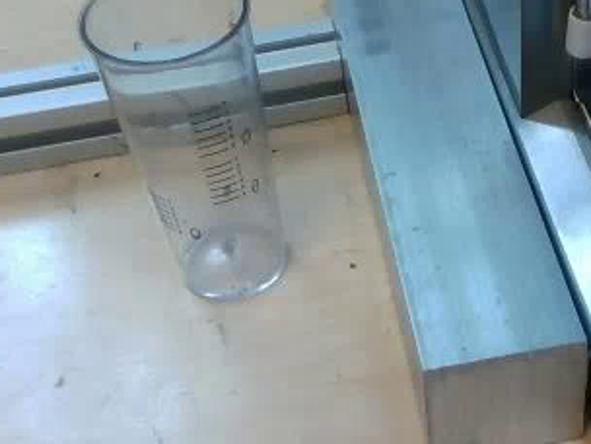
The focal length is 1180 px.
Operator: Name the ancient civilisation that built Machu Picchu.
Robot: Machu Picchu was built by the Inca civilisation.
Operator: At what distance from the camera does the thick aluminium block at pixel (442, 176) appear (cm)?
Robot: 40.0 centimeters
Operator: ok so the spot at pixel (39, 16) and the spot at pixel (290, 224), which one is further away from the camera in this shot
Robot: the spot at pixel (39, 16)
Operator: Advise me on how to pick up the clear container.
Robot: Grip it gently around its side and keep it upright, so it doesn't crack or tip over.
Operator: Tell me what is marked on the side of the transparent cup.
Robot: Dark graduation lines and printed characters.
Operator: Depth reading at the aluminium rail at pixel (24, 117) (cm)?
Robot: 49.1 centimeters
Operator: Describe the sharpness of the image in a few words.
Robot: Slightly soft and grainy.
